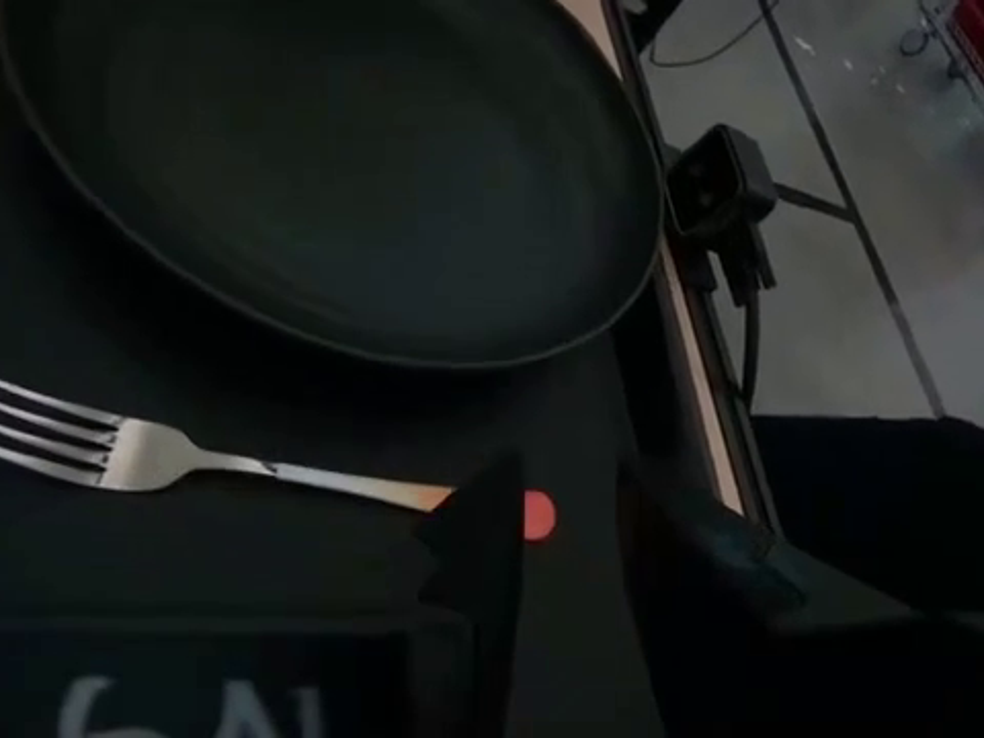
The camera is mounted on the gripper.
Q1. State the lateral offset of the fork with respect to the gripper tips.
1. 4.8 in to the right 2. 4.8 in to the left
A1. 2.

Q2. Teleop check — nudging the hand 5.6 in forward, would it still be short of the fork?
1. No 2. Yes
A2. 1.

